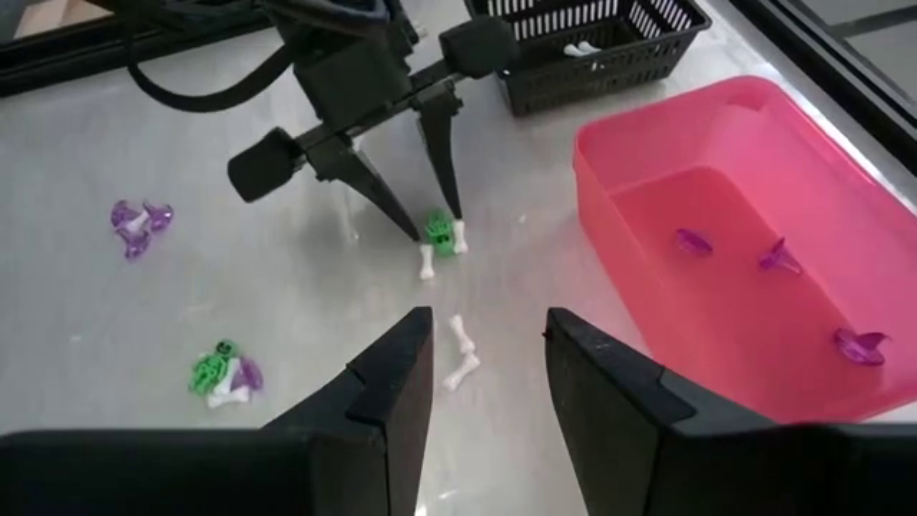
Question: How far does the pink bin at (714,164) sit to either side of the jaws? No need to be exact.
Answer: 16 cm right

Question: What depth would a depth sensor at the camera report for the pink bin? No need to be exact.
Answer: 32 cm

